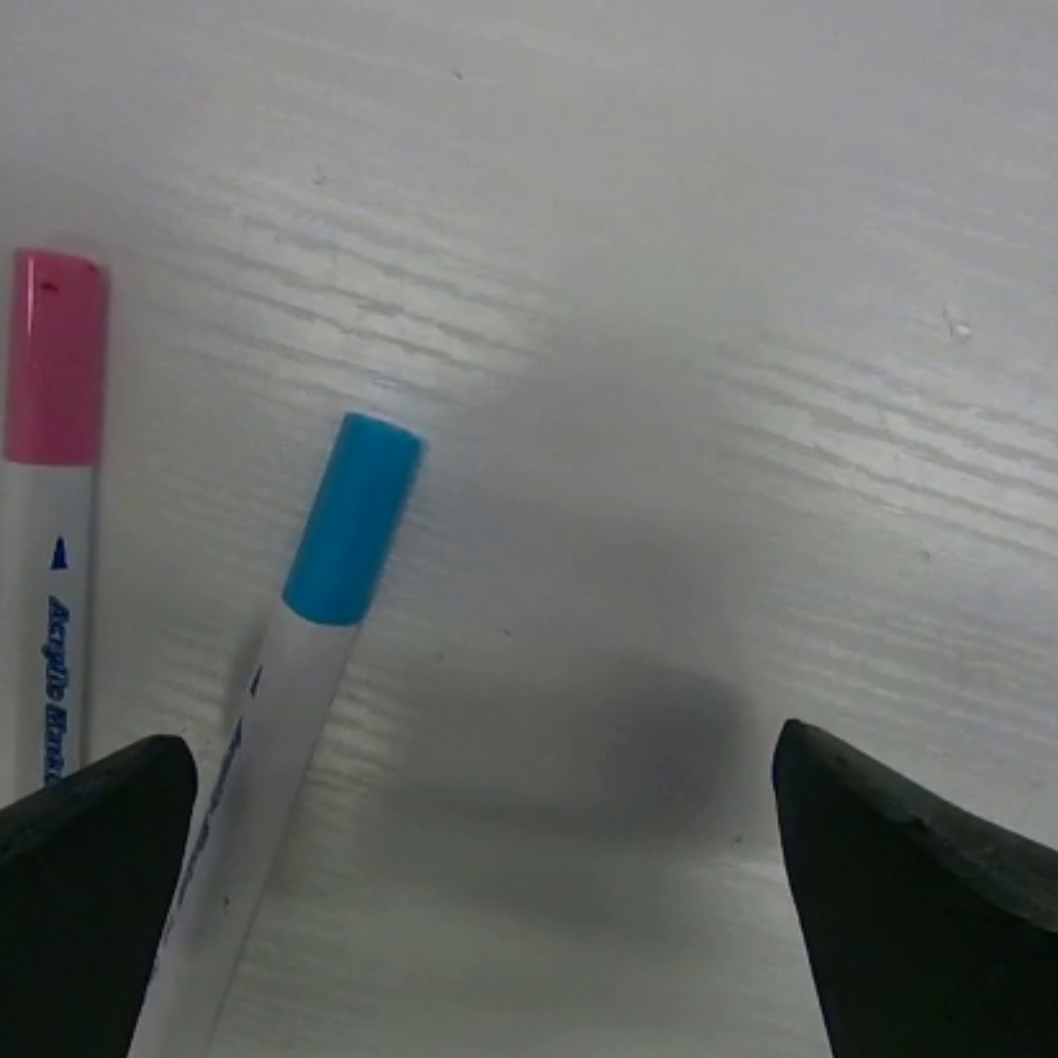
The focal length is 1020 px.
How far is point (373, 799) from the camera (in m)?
0.164
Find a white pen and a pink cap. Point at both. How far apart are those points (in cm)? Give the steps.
White pen: at (365, 486), depth ~ 14.9 cm
Pink cap: at (57, 322), depth ~ 14.4 cm
Difference across the image ~ 4.9 cm
Depth difference = 14.9 - 14.4 = 0.5 cm
Total distance = sqrt(difference across the image**2 + depth difference**2) = sqrt(4.9**2 + 0.5**2) = 4.9 cm
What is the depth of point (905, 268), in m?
0.148
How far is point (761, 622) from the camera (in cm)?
15.8
